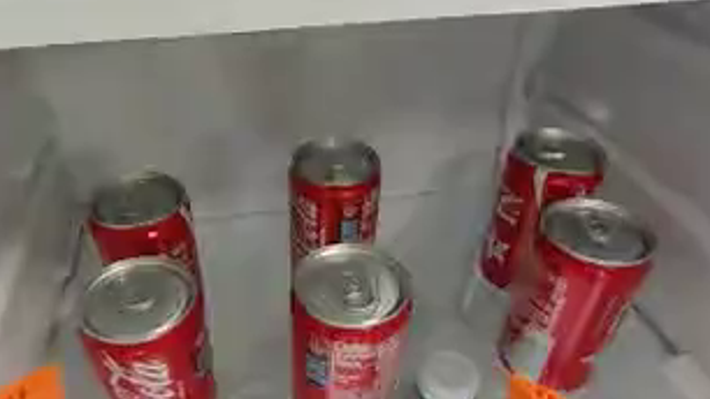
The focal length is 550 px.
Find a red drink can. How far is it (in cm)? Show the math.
Location: (555, 165)
Opposite edges: (483, 245), (578, 137)
Size in the image = √((578 − 483)² + (245 − 137)²) = 144 px
Real size ≈ 9.0 cm
Distance from the camera = focal length × real size / size in the image = 550 × 9.0 / 144 = 34.4 cm
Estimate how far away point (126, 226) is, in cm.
29.6
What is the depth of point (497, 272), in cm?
38.7
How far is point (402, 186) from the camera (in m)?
0.504
